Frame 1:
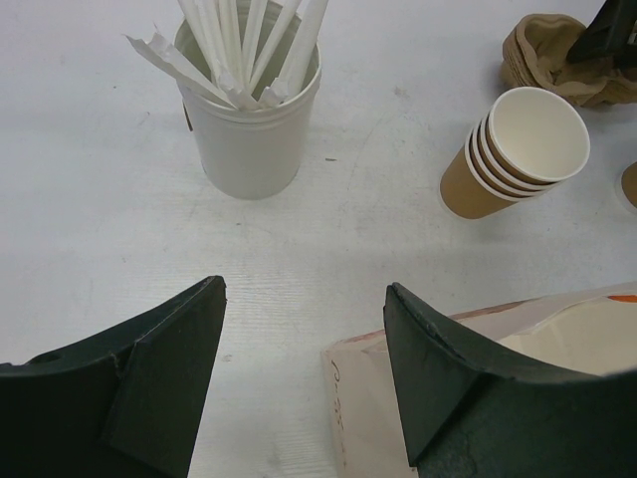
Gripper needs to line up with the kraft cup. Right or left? right
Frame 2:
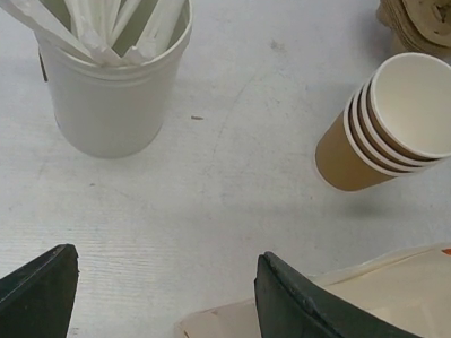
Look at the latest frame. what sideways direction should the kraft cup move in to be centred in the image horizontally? left
